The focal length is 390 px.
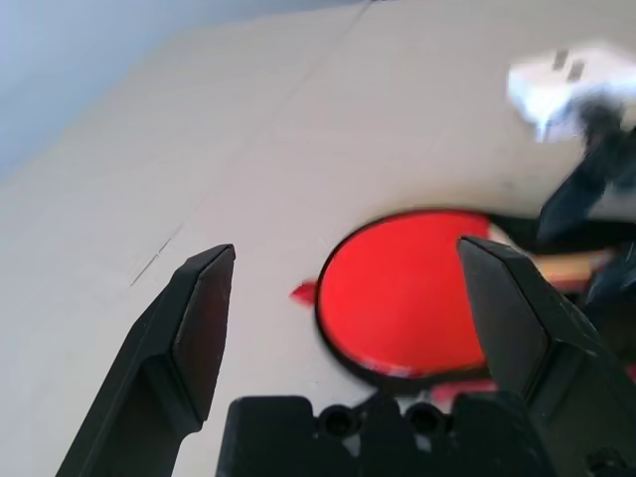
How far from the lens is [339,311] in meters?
0.351

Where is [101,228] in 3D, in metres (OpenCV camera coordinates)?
(-0.313, -0.018, 0.565)

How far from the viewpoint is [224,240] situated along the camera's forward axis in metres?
0.464

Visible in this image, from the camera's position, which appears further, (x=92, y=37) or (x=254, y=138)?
(x=92, y=37)

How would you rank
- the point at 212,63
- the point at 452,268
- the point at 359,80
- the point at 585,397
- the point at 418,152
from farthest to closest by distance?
the point at 212,63 → the point at 359,80 → the point at 418,152 → the point at 452,268 → the point at 585,397

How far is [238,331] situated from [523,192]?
0.304 meters

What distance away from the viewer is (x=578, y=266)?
0.985 ft

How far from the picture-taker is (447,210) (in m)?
0.381

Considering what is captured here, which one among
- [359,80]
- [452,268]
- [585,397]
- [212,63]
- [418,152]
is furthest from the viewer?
[212,63]

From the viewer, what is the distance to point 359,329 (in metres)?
0.334

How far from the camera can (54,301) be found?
1.612 ft

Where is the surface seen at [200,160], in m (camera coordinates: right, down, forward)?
(-0.180, -0.122, 0.596)

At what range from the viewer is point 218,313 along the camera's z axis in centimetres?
10.8

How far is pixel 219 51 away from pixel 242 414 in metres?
0.948

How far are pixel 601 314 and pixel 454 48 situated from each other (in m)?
0.447

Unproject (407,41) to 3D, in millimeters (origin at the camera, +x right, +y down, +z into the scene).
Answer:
(144, -321, 629)

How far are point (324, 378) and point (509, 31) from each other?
1.771 feet

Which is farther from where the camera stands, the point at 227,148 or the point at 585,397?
the point at 227,148

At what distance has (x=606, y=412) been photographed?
67 mm

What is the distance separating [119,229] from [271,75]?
1.244 feet

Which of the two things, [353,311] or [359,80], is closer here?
[353,311]

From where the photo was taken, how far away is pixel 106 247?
0.530 metres

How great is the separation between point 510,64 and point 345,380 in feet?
1.479
